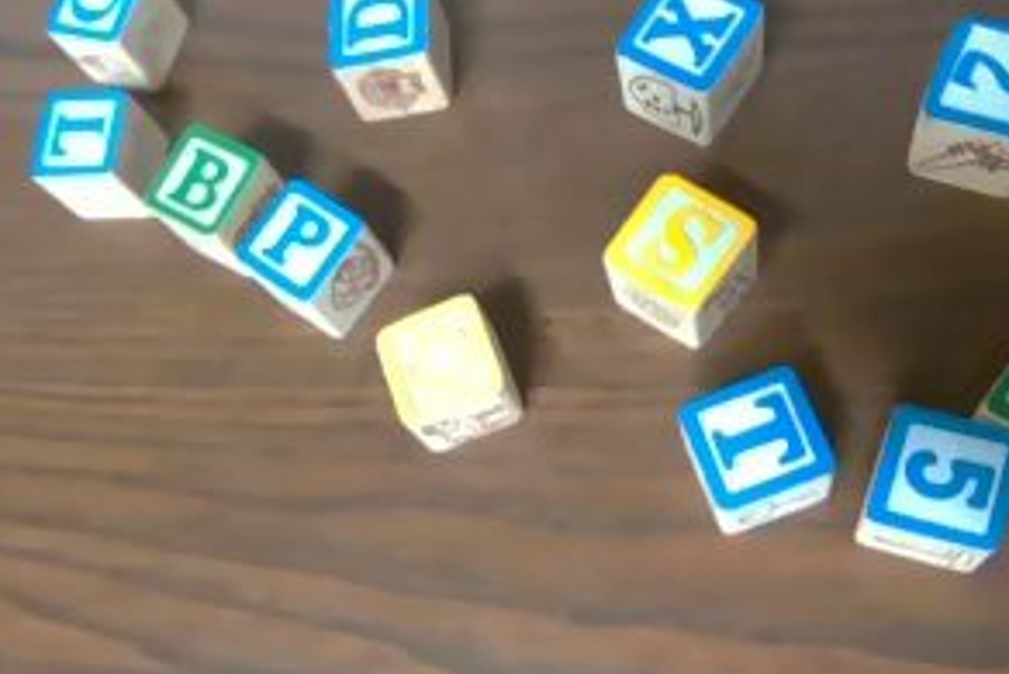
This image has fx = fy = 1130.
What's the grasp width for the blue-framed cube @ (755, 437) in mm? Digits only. 31
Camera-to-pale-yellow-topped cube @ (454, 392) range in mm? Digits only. 302
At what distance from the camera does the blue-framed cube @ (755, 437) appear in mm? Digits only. 276
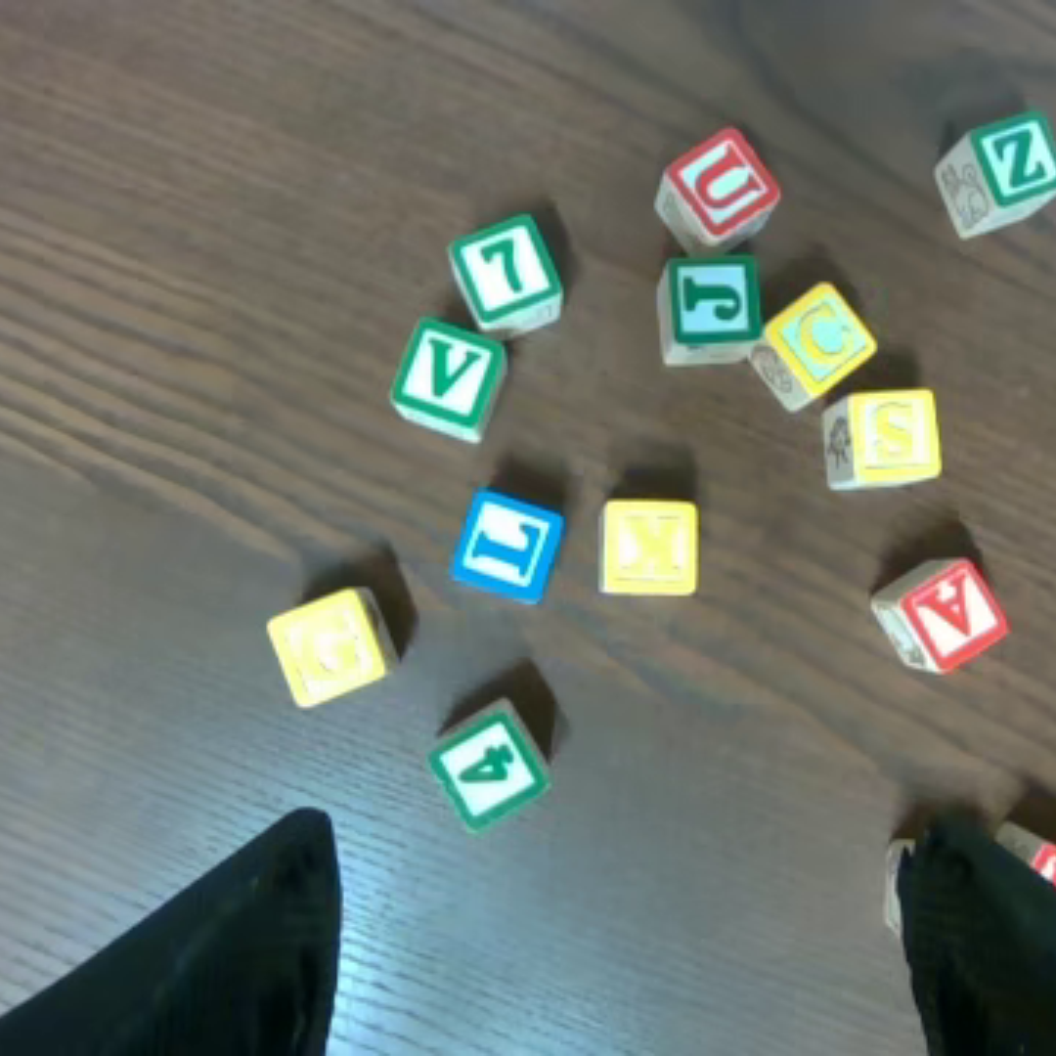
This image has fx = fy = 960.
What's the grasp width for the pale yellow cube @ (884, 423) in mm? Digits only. 37
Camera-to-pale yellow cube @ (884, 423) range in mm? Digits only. 322
